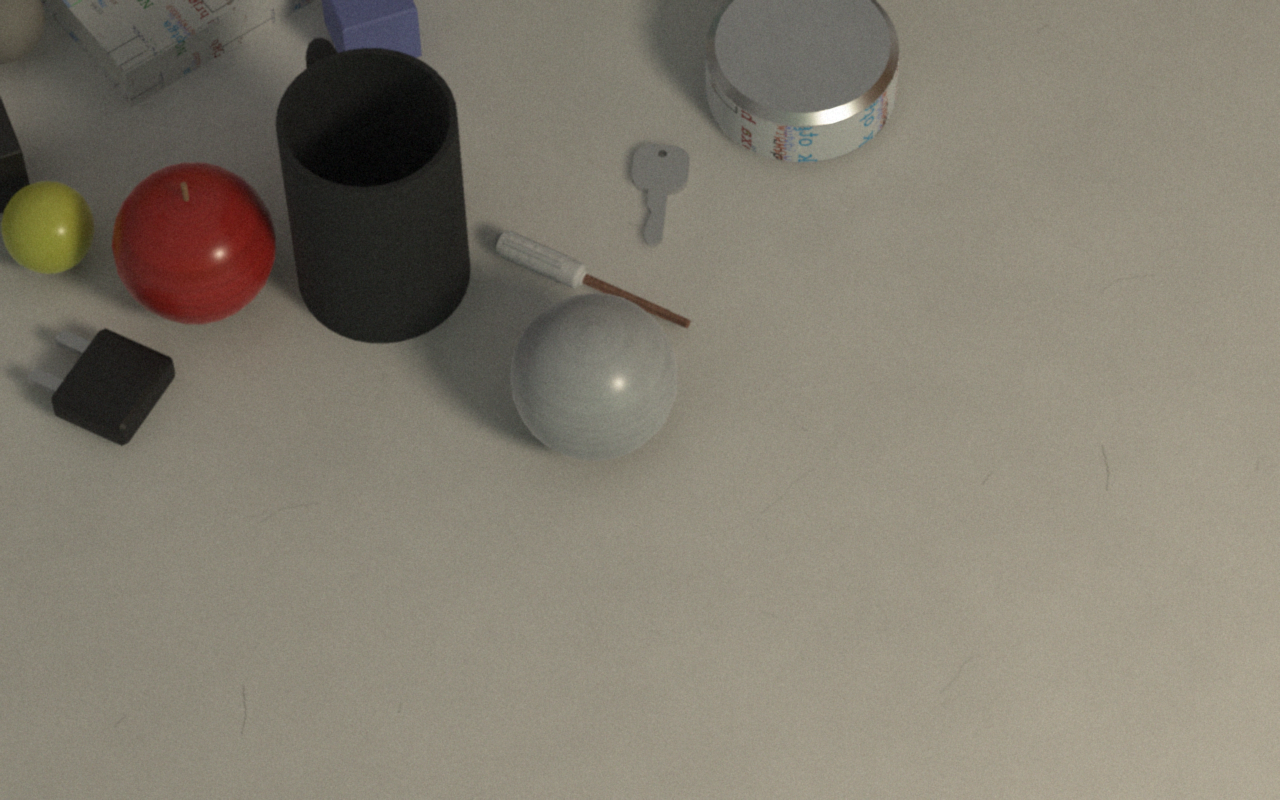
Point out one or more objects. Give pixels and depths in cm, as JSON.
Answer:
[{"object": "ball", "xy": [48, 227], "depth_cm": 178.2}, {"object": "key", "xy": [659, 182], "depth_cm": 183.1}]

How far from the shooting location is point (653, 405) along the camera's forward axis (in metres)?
1.715

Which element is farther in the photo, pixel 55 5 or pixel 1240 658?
pixel 55 5

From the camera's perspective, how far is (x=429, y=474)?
1753 millimetres

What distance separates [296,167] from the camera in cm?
170.7

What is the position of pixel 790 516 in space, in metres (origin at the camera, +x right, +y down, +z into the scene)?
(0.063, 0.048, 1.739)

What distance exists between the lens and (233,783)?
1673mm

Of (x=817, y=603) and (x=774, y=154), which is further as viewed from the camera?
(x=774, y=154)

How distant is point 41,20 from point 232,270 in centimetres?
18.3

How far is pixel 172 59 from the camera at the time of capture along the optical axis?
73.11 inches

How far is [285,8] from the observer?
74.18 inches

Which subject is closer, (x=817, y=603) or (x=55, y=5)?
(x=817, y=603)

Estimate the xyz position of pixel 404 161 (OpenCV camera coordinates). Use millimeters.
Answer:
(-101, -103, 1799)

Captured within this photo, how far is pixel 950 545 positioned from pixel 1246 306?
0.582ft

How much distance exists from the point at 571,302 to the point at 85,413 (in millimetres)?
212

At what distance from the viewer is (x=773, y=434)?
1761 millimetres

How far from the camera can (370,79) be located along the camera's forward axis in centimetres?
175.3

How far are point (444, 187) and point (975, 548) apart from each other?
0.870 feet
